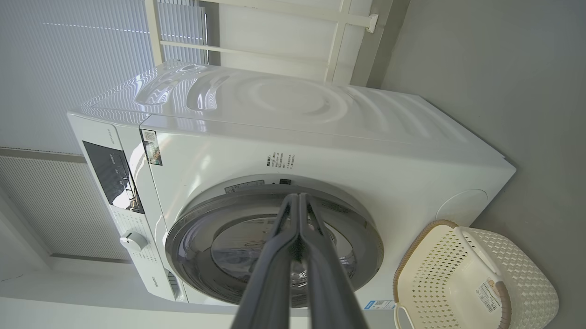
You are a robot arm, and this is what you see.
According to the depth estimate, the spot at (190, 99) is 45.6 cm from the camera.
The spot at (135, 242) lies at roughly 46.4 cm from the camera.
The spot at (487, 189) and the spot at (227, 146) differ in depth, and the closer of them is the spot at (227, 146).
